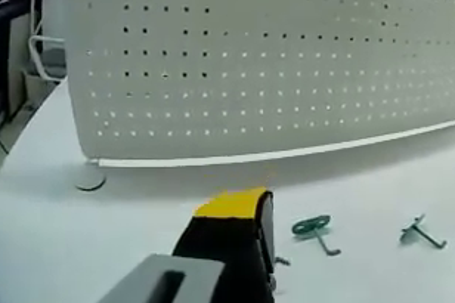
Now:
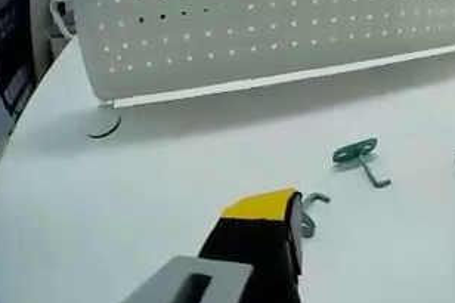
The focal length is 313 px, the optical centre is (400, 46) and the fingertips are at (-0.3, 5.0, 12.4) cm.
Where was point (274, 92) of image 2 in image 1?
[242, 168]
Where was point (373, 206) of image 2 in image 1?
[327, 273]
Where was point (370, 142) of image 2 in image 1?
[323, 218]
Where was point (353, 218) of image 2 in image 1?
[311, 282]
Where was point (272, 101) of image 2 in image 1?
[240, 176]
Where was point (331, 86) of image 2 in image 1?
[294, 167]
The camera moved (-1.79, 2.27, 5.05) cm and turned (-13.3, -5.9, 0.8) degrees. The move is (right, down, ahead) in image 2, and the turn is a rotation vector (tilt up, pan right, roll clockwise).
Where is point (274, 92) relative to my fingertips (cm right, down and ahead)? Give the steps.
Match in image 1: (242, 168)
Lens distortion: too large to triangulate
Depth by eye ≈ 34.6 cm
Right of the camera ≈ -15.0 cm
Down from the camera ≈ 5.5 cm
Offset = (right, down, depth) - fingertips = (-15.0, 5.5, 34.6) - (-0.3, 5.0, 12.4) = (-14.7, 0.5, 22.2) cm
Between the fingers? no
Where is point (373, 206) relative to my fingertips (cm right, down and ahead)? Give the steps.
Match in image 1: (327, 273)
Lens distortion: too large to triangulate
Depth by eye ≈ 22.3 cm
Right of the camera ≈ -2.2 cm
Down from the camera ≈ 12.6 cm
Offset = (right, down, depth) - fingertips = (-2.2, 12.6, 22.3) - (-0.3, 5.0, 12.4) = (-1.9, 7.6, 9.9) cm
Between the fingers? no
